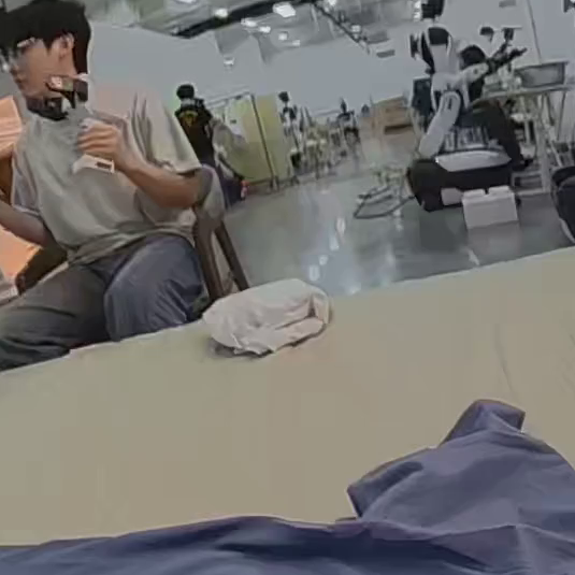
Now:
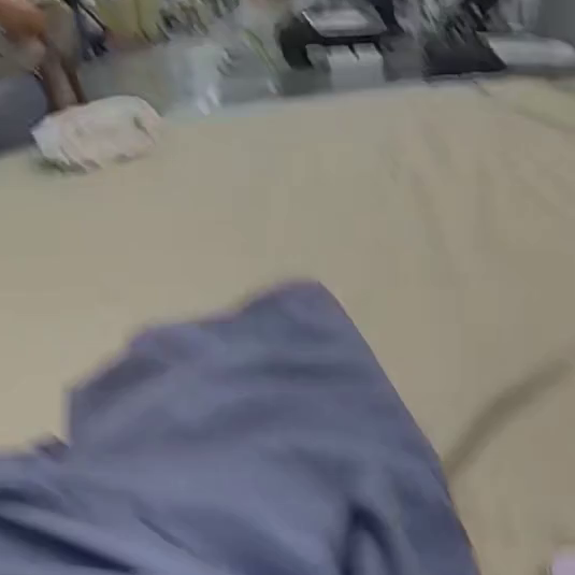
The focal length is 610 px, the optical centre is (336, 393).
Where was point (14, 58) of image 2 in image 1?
[165, 225]
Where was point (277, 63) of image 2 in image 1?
[409, 204]
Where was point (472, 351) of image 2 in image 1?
out of view
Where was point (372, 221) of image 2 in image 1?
out of view
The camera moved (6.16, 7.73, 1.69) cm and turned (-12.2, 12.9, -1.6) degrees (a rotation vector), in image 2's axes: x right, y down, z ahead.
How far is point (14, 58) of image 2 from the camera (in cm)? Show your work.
Match in image 1: (165, 225)
Lens distortion: too large to triangulate
Depth by eye ≈ 121.1 cm
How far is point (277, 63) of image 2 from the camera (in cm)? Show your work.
Match in image 1: (409, 204)
Lens distortion: too large to triangulate
Depth by eye ≈ 400.5 cm
